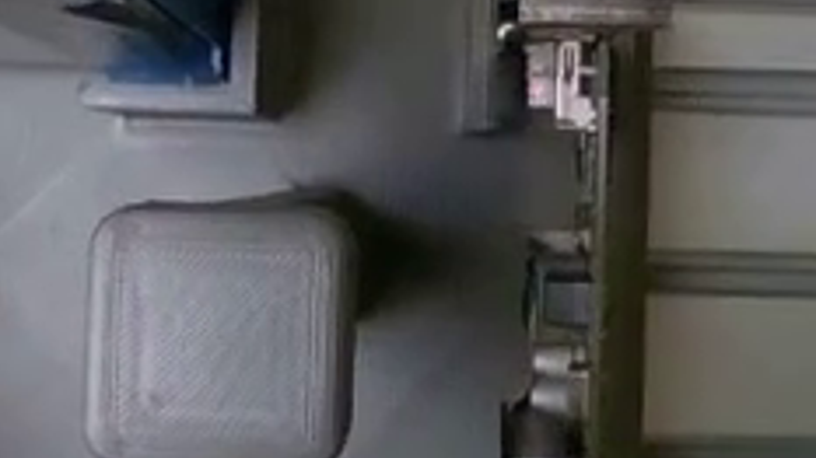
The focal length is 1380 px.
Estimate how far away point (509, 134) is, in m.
0.292
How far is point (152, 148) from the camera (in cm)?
29.2
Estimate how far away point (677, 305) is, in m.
0.297
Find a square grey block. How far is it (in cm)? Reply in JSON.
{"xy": [218, 347], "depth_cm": 15.0}
